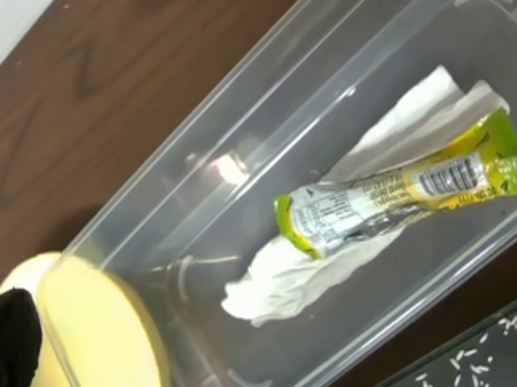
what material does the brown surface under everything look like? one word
Wood

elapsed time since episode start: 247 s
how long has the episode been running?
247 seconds

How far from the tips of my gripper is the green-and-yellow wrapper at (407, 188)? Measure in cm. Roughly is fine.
Around 16 cm to the green-and-yellow wrapper at (407, 188).

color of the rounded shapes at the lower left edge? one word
Yellow

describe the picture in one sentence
A clear plastic container on a brown wood-look surface holds a crumpled green and yellow wrapper and a white tissue, with rounded pale yellow shapes at the lower left and a dark object with small white bits at the lower right.

